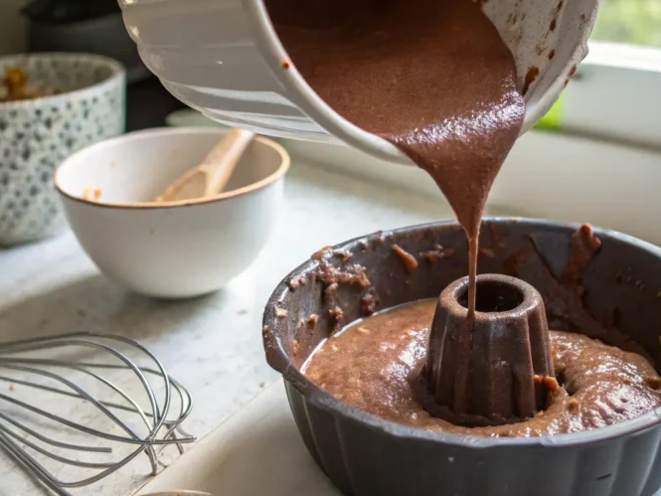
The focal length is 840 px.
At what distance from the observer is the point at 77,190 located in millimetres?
882

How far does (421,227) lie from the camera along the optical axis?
74 cm

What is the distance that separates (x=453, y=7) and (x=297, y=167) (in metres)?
0.63

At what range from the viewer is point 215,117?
1.82 ft

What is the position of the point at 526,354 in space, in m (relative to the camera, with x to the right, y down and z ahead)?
(0.14, 0.08, 0.60)

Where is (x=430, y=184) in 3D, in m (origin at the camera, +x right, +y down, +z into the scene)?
(0.13, -0.08, 1.12)

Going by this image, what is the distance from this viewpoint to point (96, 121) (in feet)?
3.21

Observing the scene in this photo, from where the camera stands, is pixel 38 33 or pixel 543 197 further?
pixel 38 33

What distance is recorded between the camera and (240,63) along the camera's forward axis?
47 cm

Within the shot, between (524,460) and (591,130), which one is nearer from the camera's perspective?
(524,460)

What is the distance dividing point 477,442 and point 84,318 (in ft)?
1.65

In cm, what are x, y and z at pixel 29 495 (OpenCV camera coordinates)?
(-21, 18, 61)

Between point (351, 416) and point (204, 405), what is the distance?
0.24 meters

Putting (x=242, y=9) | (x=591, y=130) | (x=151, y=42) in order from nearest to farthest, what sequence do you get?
1. (x=242, y=9)
2. (x=151, y=42)
3. (x=591, y=130)

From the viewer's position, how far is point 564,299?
0.74m

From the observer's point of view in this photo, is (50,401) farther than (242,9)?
Yes

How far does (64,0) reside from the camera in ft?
4.25

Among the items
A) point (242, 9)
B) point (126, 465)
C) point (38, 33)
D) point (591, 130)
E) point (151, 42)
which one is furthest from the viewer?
point (38, 33)

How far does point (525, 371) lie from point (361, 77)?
0.78 ft

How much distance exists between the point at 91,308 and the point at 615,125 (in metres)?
0.62

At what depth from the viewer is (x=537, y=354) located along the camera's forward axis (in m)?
0.62

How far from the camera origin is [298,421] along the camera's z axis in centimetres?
59
